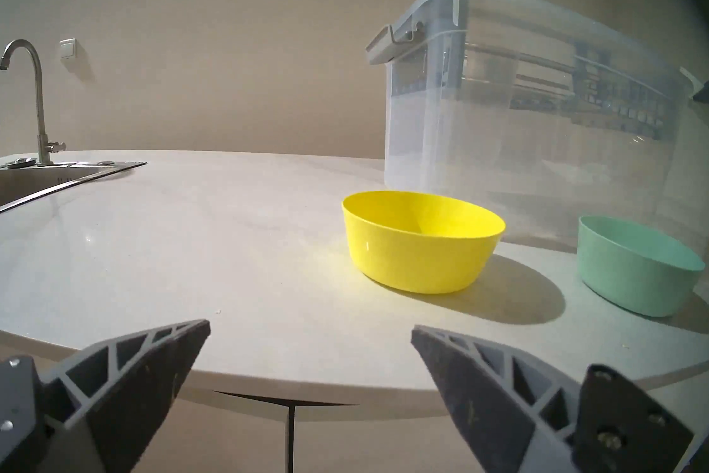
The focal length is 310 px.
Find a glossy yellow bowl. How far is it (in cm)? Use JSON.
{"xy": [422, 240], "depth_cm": 17.5}
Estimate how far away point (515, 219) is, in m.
0.317
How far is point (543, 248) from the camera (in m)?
0.296
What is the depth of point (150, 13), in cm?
98.1
